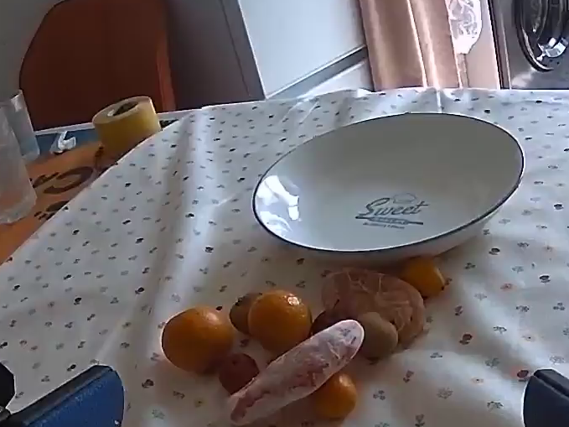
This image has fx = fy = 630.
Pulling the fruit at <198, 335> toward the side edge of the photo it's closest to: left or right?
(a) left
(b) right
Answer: (a) left
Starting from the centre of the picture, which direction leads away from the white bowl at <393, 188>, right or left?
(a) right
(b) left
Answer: (b) left
